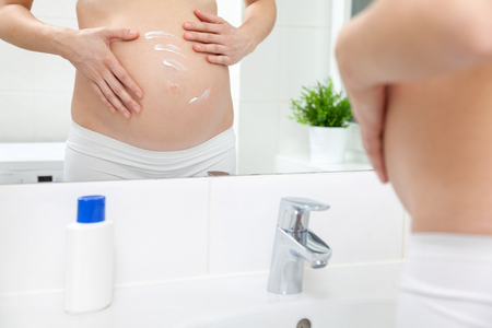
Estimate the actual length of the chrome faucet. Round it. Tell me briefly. Roughly 6 inches at its longest.
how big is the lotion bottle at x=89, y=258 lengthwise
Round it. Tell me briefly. Roughly 7 inches at its longest.
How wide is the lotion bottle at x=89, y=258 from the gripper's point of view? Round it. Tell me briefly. Probably around 3 inches.
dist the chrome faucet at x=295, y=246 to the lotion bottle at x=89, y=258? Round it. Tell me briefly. It comes to 12 inches.
